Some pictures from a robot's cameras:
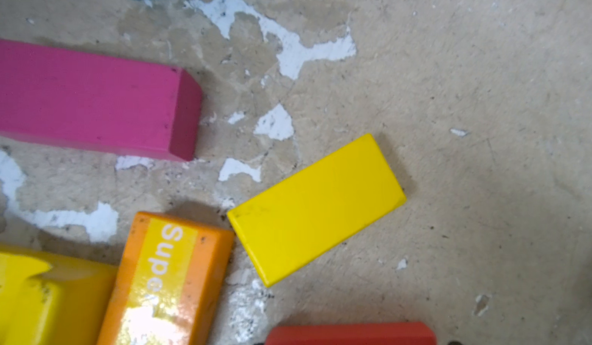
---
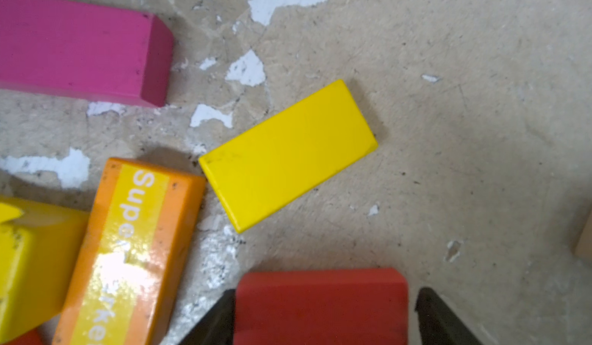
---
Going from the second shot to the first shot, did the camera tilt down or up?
up
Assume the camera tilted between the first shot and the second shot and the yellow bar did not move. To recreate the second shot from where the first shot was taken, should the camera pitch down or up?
down
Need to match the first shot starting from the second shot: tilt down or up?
up
